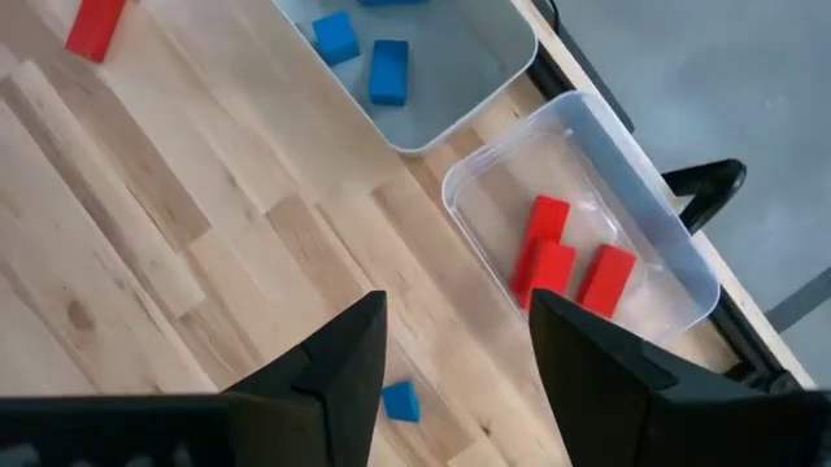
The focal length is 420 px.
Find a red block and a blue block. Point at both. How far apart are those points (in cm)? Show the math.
Red block: at (613, 265), depth ≈ 37.1 cm
Blue block: at (387, 73), depth ≈ 36.7 cm
Gap in the image plane ≈ 26.1 cm
Depth gap = 37.1 - 36.7 = 0.4 cm
Total distance = sqrt(gap in the image plane^2 + depth gap^2) = sqrt(26.1^2 + 0.4^2) = 26.1 cm
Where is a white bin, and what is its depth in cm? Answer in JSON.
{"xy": [471, 39], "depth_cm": 38.3}
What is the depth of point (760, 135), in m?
1.248
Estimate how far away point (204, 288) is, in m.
0.387
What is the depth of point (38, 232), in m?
0.387
